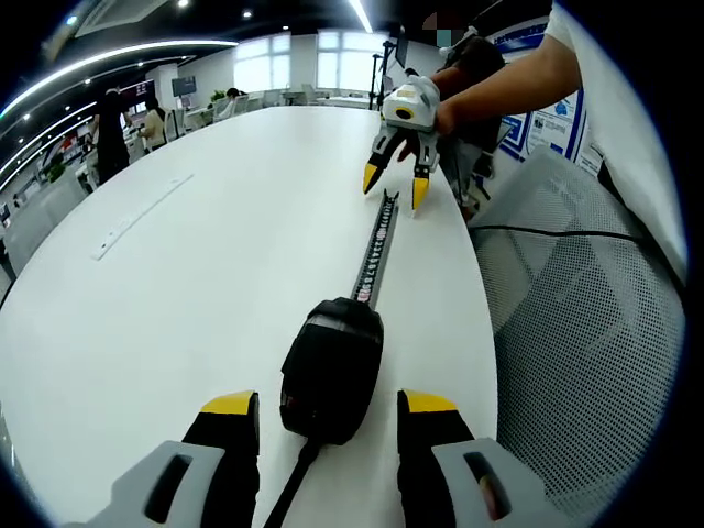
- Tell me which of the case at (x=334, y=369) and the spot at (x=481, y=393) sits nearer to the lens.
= case at (x=334, y=369)
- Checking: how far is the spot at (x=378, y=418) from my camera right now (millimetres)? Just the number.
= 151
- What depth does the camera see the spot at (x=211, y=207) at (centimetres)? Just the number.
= 33.0
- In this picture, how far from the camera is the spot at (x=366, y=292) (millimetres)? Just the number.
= 227
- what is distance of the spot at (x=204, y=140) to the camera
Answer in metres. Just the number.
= 0.688
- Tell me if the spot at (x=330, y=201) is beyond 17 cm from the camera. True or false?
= true
